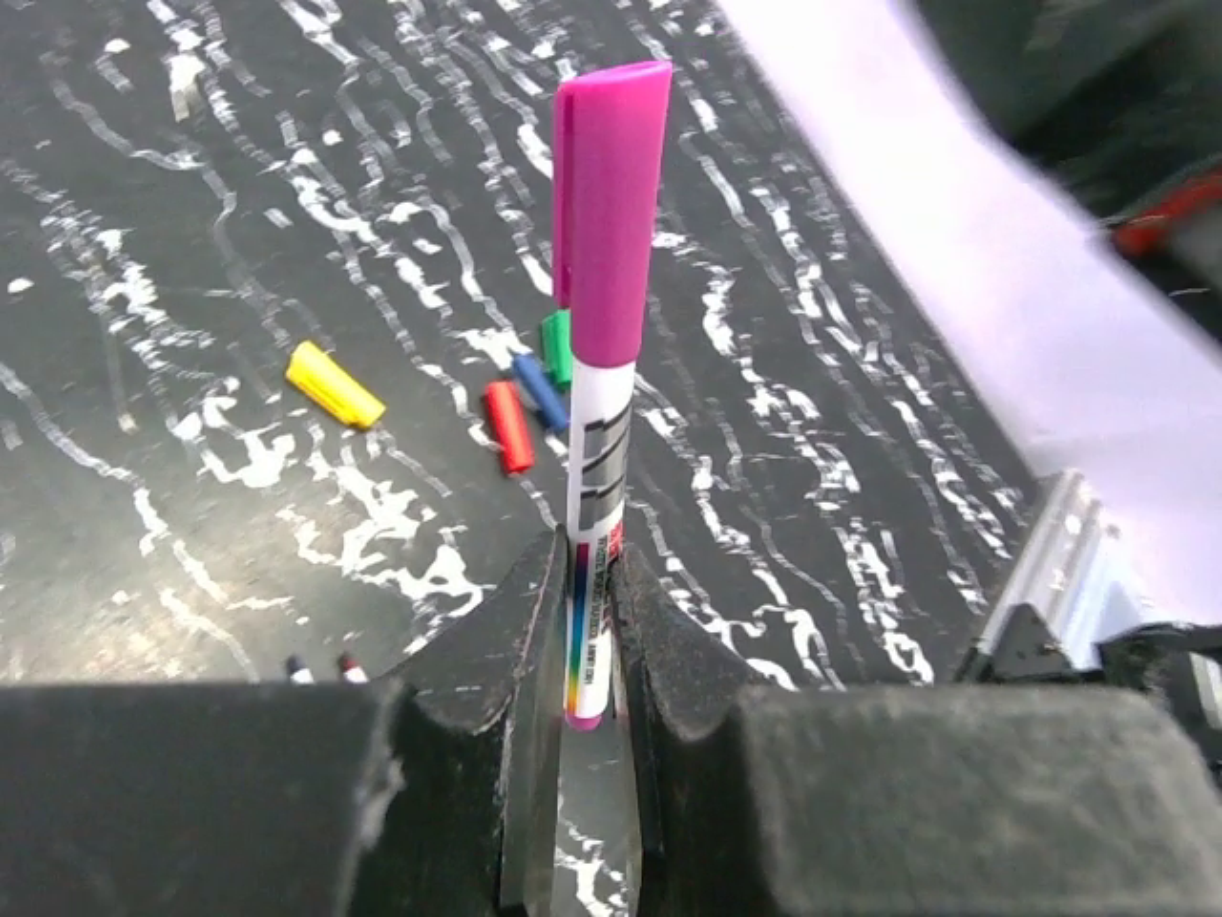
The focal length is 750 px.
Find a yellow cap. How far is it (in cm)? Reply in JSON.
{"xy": [316, 373], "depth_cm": 30.1}
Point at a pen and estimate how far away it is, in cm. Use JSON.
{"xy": [608, 138], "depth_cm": 9.3}
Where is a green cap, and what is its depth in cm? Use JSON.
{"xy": [554, 352], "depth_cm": 38.0}
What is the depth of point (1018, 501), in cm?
60.2
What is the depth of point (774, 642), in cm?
40.0
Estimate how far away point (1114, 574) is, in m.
0.644
